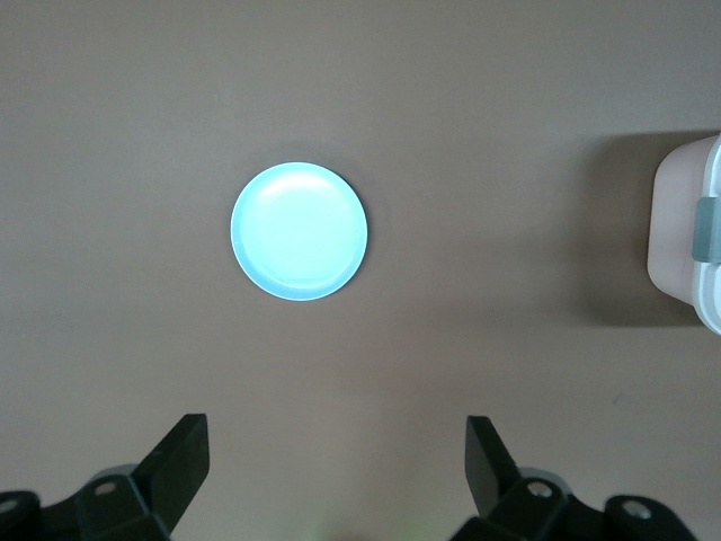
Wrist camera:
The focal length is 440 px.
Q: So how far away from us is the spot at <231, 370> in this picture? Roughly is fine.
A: approximately 0.65 m
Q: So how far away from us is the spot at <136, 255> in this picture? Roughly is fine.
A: approximately 0.62 m
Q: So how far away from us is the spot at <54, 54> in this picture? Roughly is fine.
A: approximately 0.57 m
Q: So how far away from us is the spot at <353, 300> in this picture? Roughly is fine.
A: approximately 0.62 m
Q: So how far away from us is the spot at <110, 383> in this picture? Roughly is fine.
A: approximately 0.66 m
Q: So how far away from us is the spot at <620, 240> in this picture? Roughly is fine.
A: approximately 0.58 m
